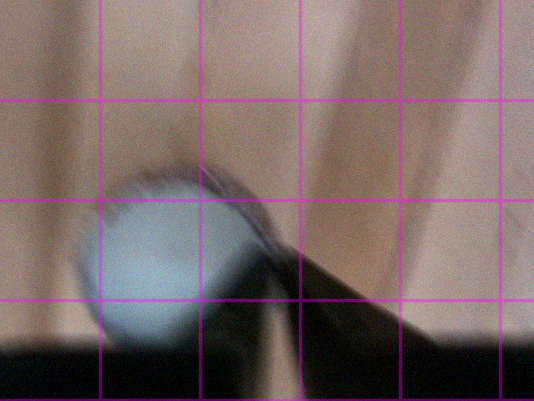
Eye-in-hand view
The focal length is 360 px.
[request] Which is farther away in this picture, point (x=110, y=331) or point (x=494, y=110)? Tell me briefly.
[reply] Looks like point (x=494, y=110).
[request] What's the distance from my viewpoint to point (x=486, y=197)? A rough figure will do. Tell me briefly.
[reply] Point (x=486, y=197) sits about 5 inches away.
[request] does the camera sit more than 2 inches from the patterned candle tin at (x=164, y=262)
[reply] yes
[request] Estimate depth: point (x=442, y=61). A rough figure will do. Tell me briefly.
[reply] Somewhere near 5 inches.
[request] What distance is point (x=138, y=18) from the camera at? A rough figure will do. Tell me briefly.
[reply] It's roughly 5 inches from the lens.
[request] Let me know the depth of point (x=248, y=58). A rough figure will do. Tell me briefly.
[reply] Somewhere near 5 inches.
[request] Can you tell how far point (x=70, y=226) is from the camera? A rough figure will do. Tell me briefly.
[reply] I'd estimate 6 inches.
